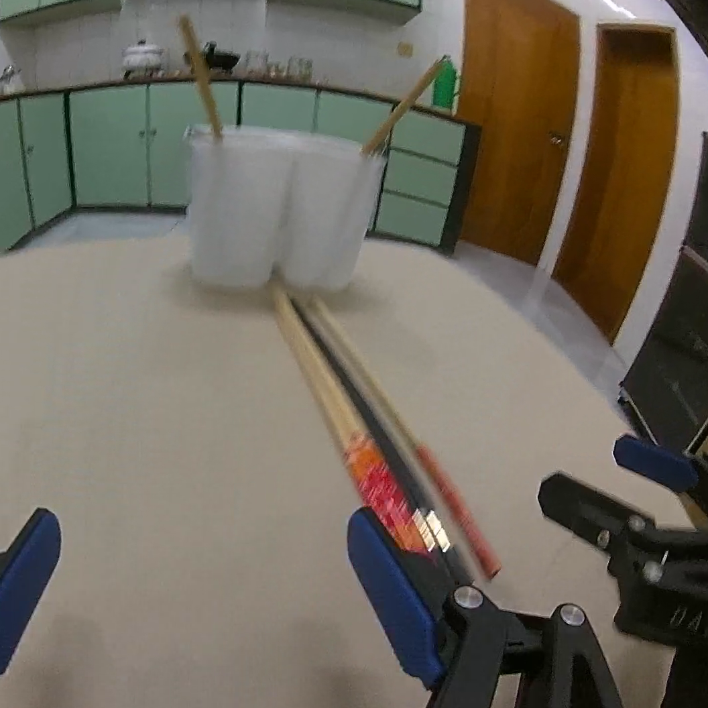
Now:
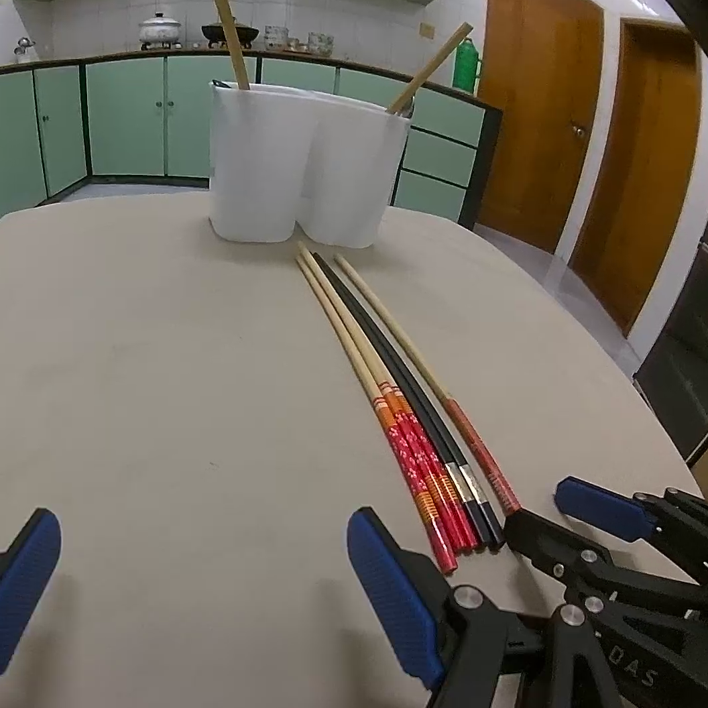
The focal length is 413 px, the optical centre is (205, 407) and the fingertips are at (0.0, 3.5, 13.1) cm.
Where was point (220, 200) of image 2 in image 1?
[199, 248]
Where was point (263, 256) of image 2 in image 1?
[241, 303]
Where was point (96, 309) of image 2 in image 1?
[83, 364]
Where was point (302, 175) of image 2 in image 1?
[277, 222]
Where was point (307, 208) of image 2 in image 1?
[283, 253]
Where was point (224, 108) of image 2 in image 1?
[200, 160]
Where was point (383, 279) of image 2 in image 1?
[358, 321]
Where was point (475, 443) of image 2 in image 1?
[445, 487]
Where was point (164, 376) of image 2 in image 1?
[148, 431]
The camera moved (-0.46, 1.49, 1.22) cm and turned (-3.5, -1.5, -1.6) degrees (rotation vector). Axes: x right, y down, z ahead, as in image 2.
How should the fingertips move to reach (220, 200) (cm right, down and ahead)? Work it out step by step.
Match in image 1: (199, 248)
Lens distortion: too large to triangulate
Estimated depth: about 27.9 cm
Right of the camera: about 1.1 cm
Down from the camera: about -15.4 cm
From the fingertips = (right, down, depth) - fingertips = (1.1, -15.4, 27.9) - (0.0, 3.5, 13.1) = (1.1, -18.9, 14.8) cm
If I closed now, would that point be between the fingertips? no
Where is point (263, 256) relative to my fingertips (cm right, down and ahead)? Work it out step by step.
Match in image 1: (241, 303)
Lens distortion: too large to triangulate
Estimated depth: about 28.7 cm
Right of the camera: about 4.2 cm
Down from the camera: about -11.1 cm
From the fingertips = (right, down, depth) - fingertips = (4.2, -11.1, 28.7) - (0.0, 3.5, 13.1) = (4.2, -14.6, 15.6) cm
If I closed now, would that point be between the fingertips? no
